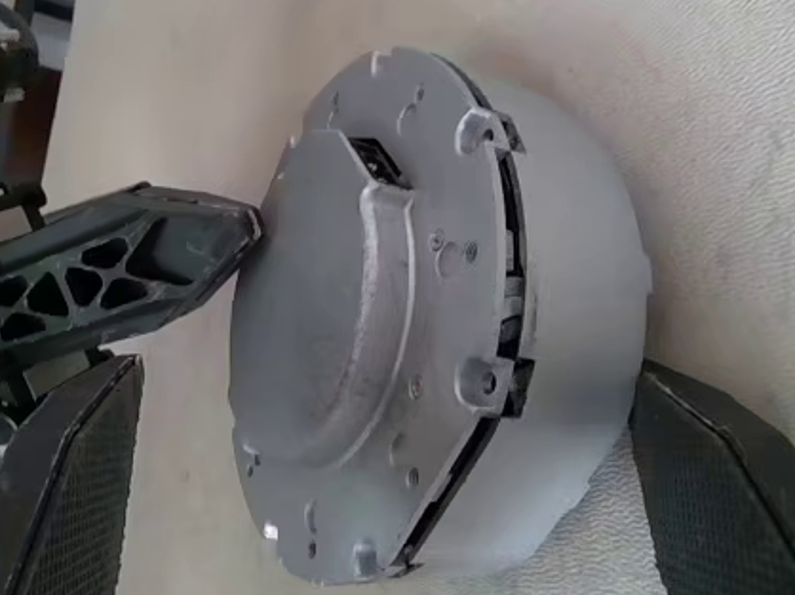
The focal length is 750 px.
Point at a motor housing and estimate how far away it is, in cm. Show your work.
Position in the image: (571, 242)
Endpoints: (382, 579), (491, 85)
Apparent size = √((491 − 382)² + (579 − 85)²) = 506 px
Real size ≈ 6.9 cm
Distance = focal length × real size / apparent size = 750 × 6.9 / 506 = 10.2 cm
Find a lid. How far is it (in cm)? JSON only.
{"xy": [339, 320], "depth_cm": 11.1}
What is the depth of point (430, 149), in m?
0.106
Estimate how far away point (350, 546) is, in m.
0.107
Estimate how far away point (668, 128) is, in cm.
10.7
